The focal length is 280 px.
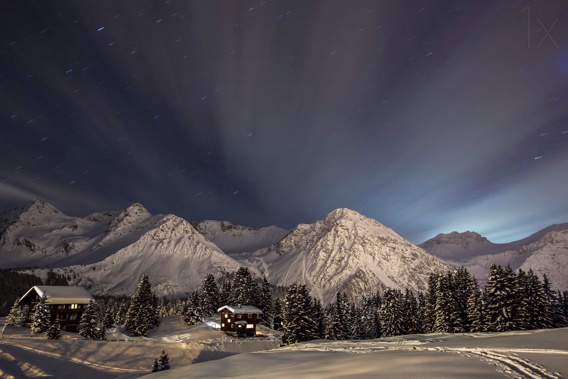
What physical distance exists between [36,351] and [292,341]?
2872 centimetres

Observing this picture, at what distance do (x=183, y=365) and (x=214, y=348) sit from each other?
7.04m

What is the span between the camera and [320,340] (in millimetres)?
27344

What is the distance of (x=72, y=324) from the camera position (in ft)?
170

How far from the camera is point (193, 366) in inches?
586

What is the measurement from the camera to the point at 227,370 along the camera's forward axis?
12.6 meters

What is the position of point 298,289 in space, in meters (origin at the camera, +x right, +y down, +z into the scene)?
(2.13, 14.82, 41.78)

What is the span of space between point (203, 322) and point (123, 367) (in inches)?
1303

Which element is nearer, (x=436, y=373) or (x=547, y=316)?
(x=436, y=373)

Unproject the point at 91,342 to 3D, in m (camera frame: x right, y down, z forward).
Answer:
(-24.04, 19.08, 35.34)

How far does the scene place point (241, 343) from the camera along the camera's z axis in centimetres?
4691

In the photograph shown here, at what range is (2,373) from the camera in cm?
2089

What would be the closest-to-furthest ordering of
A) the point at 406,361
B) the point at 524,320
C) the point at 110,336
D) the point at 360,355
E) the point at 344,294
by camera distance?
the point at 406,361, the point at 360,355, the point at 524,320, the point at 110,336, the point at 344,294

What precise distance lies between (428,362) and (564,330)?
1110cm

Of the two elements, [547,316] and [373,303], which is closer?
[547,316]

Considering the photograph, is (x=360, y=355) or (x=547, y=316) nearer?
(x=360, y=355)

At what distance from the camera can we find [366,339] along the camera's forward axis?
23.4 meters

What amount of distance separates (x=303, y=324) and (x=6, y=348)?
31435 millimetres

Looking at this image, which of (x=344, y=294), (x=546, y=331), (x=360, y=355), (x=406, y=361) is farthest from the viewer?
(x=344, y=294)

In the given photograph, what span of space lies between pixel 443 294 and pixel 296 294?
2169 cm

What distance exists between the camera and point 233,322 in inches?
2189

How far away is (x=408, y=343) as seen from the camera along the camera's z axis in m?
16.2

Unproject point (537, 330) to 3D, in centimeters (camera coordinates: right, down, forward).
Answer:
(1689, 940, 1884)
